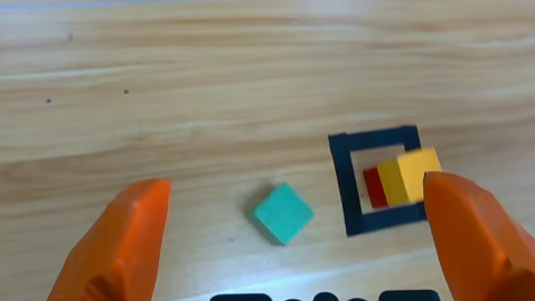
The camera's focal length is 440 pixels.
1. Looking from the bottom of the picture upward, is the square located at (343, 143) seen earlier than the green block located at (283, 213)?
no
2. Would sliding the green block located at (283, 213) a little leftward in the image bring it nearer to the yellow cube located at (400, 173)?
no
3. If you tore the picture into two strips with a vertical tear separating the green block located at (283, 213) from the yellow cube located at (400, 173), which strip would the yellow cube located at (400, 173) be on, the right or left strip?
right
